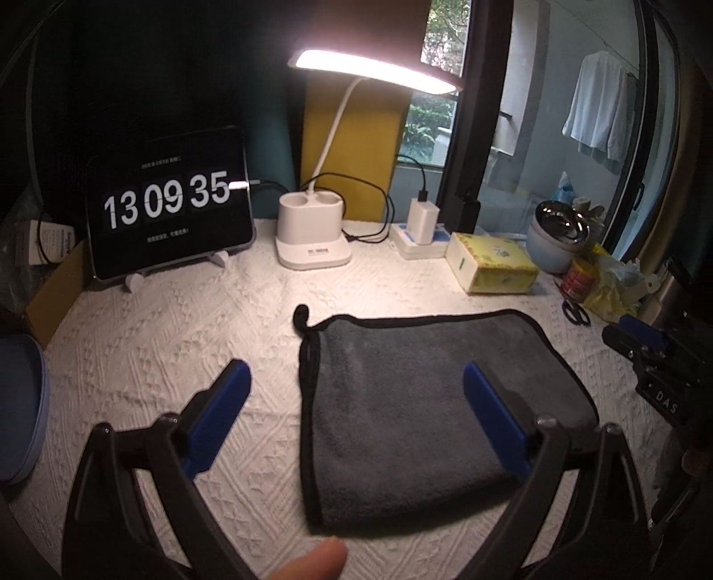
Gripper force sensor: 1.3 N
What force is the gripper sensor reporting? 1.3 N
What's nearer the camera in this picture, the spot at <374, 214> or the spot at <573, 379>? The spot at <573, 379>
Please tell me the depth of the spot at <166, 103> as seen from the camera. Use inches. 9.9 inches
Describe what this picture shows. A gripper with blue-padded jaws is held over a table where a grey cloth with dark edging lies on a white textured cover.
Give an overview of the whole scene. A table with a white textured cover stands beside a window, lit by a white desk lamp. A grey cloth lies in the middle, with a screen, a charger, a yellow box and other small items toward the back and sides. Two blue-padded gripper jaws reach in from the bottom, and a white garment hangs beyond the glass.
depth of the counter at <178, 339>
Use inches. 9.2 inches
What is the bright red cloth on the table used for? The cloth is grey, not red.
